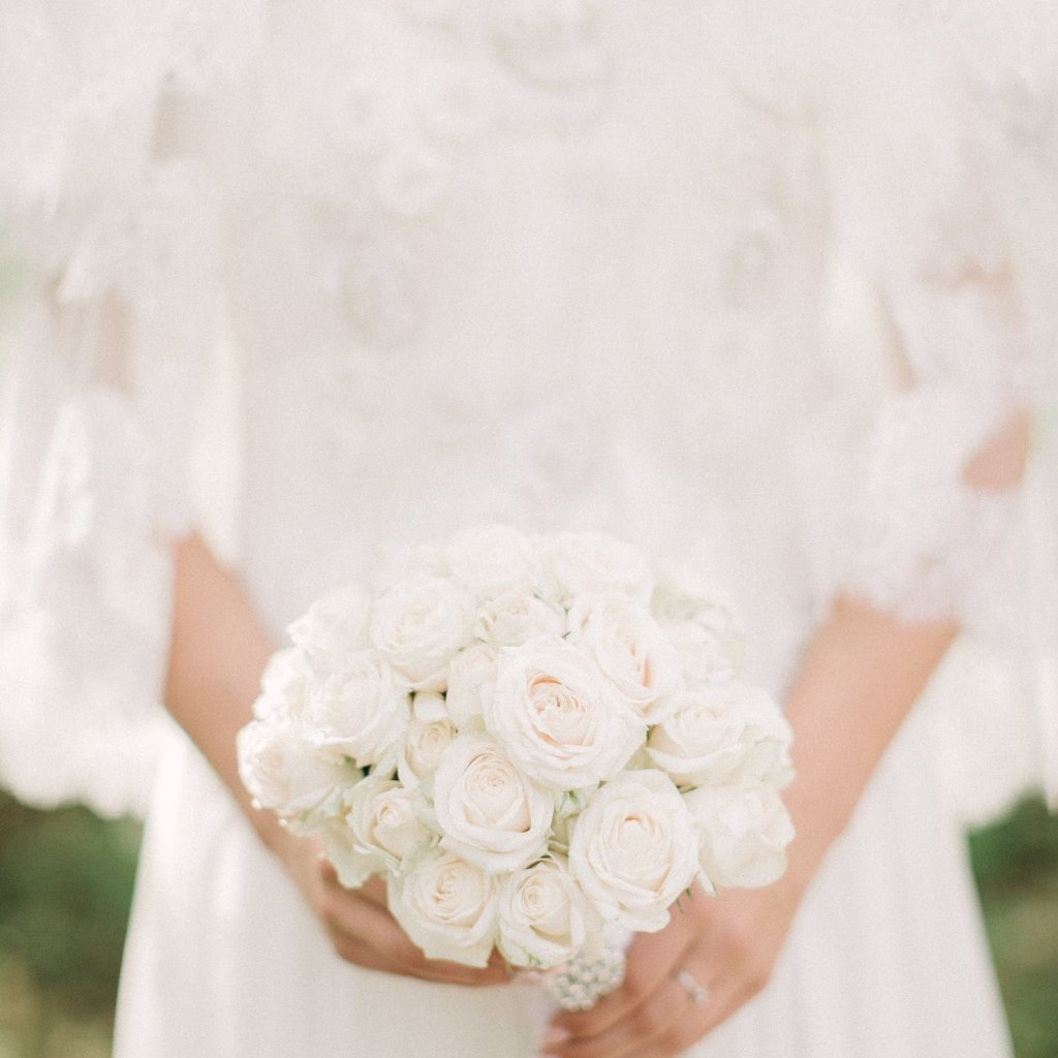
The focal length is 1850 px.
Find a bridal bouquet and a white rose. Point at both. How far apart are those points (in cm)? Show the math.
Bridal bouquet: pixel (522, 746), depth ≈ 68.7 cm
White rose: pixel (634, 848), depth ≈ 68.8 cm
Offset in the image plane ≈ 5.7 cm
Depth offset = 68.8 − 68.7 = 0.1 cm
Distance = √(offset in the image plane² + depth offset²) = √(5.7² + 0.1²) = 5.7 cm
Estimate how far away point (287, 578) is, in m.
0.940
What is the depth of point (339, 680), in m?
0.727
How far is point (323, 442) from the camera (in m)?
0.938
